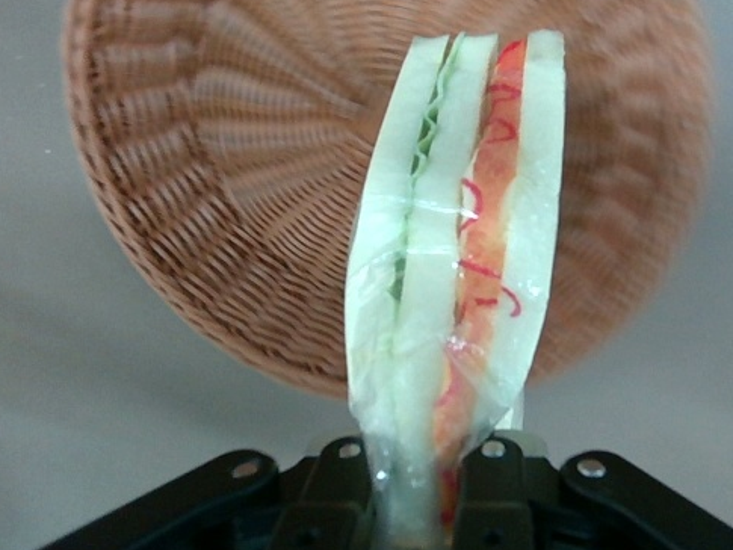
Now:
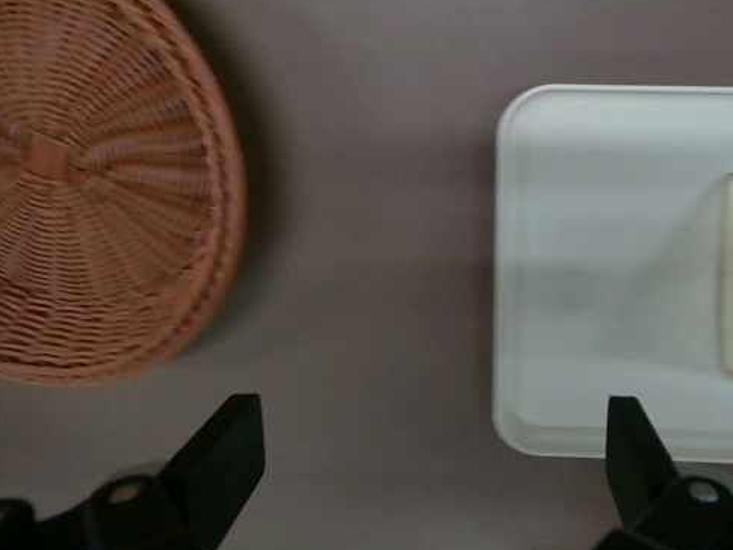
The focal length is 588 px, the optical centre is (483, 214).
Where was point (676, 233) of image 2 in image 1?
out of view
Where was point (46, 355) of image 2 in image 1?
[319, 357]
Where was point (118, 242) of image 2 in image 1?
hidden
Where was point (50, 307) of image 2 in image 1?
[314, 291]
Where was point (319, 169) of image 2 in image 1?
[702, 218]
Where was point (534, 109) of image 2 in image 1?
out of view
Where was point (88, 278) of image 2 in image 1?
hidden
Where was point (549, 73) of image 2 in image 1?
out of view
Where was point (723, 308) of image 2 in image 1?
out of view
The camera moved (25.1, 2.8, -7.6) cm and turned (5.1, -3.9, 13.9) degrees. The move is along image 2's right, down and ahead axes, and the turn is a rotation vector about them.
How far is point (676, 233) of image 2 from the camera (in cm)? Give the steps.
In image 1: out of view, so can't triangulate
Depth by eye ≈ 38.4 cm
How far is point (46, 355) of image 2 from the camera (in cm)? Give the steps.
In image 1: (319, 357)
Lens distortion: small
With the camera's turn undone = (319, 357) rotated by (-5.1, 3.9, -13.9) degrees = (403, 442)
Shift in x = 403 - 46 = 357 px
Pixels from centre = 403 - 483 = -80 px
Depth = (focal length · move right - pixels from centre · move ahead) / shift = (588 · 25.1 - (-80) · (-7.6)) / 357 = (14758.8 - 608) / 357 = 14150.8 / 357 = 39.6 cm
